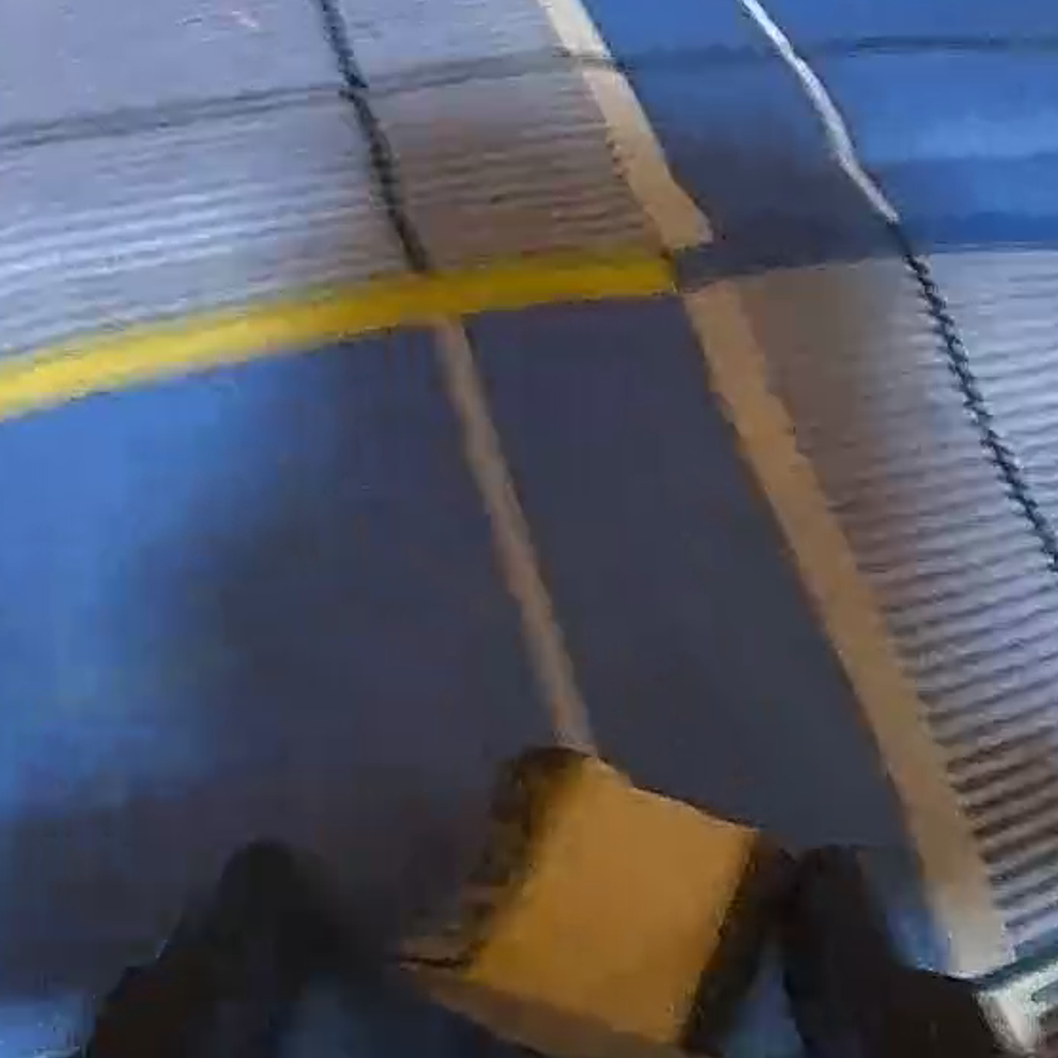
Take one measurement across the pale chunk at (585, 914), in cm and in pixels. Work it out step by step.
True size ≈ 2.6 cm
Endpoints: (478, 864), (735, 984)
Apparent size = √((735 - 478)² + (984 - 864)²) = 284 px
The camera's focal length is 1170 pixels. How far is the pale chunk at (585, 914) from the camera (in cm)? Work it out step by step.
Distance from the camera = focal length · true size / apparent size = 1170 · 2.6 / 284 = 10.7 cm
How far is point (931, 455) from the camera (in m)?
0.163
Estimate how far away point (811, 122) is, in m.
0.189
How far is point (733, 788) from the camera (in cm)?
13.8
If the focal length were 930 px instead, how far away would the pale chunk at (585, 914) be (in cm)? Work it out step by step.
Distance from the camera = focal length · true size / apparent size = 930 · 2.6 / 284 = 8.5 cm
